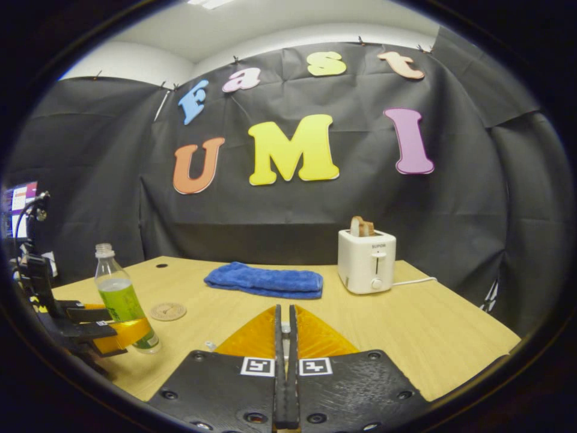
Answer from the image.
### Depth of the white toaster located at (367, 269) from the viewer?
The camera is 40.9 cm from the white toaster located at (367, 269).

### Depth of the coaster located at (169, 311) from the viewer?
The camera is 32.0 cm from the coaster located at (169, 311).

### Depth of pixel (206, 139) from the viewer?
The camera is 84.5 cm from pixel (206, 139).

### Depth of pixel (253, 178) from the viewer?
The camera is 74.8 cm from pixel (253, 178).

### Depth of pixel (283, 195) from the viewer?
The camera is 70.8 cm from pixel (283, 195).

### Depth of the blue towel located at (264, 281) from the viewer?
The camera is 47.3 cm from the blue towel located at (264, 281).

